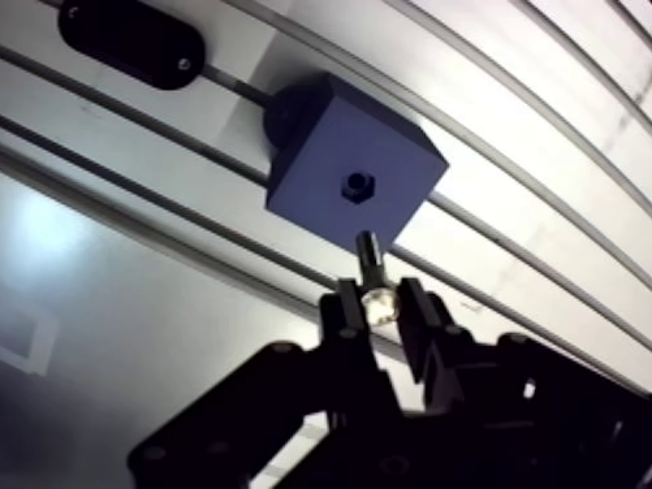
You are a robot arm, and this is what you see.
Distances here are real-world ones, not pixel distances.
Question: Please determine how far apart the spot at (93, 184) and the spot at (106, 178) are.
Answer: ~1.2 centimetres.

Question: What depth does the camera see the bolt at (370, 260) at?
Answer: ~18.9 centimetres.

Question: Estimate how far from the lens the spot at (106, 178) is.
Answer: ~33.2 centimetres.

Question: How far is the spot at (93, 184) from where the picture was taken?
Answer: ~33.3 centimetres.

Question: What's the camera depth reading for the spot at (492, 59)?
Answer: ~30.3 centimetres.

